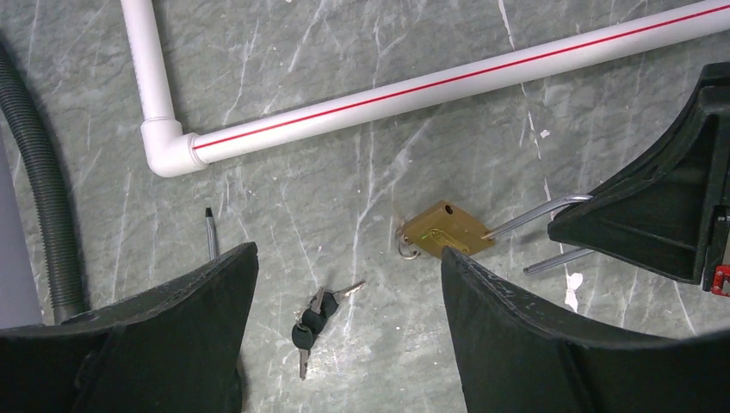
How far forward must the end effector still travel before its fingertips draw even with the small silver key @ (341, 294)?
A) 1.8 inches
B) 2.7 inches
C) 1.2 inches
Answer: B)
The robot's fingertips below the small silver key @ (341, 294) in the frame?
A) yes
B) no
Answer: B)
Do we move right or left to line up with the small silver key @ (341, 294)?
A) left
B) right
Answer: A)
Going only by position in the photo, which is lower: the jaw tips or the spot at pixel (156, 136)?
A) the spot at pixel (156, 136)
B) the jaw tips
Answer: B)
